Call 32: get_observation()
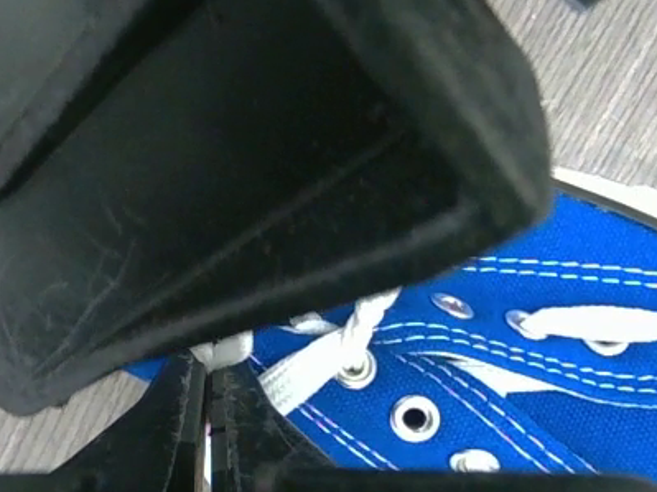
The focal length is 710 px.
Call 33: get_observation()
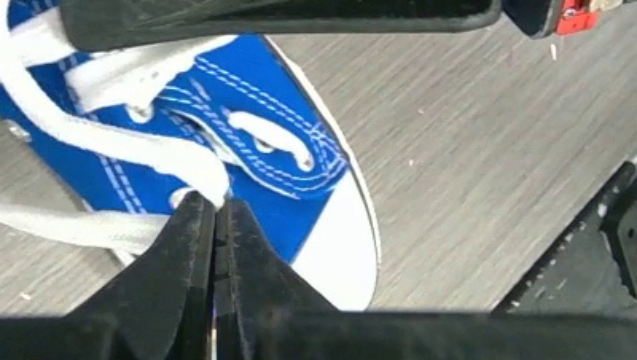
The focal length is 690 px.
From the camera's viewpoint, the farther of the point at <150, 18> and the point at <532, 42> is the point at <532, 42>.
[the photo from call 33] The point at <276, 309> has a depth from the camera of 3 inches.
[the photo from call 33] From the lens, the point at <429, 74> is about 13 inches away.
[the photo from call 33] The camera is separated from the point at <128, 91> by 6 inches.
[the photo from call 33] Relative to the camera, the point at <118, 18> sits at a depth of 5 inches.
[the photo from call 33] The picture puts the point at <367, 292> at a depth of 10 inches.
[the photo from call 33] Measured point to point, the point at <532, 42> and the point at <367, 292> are 7 inches apart.
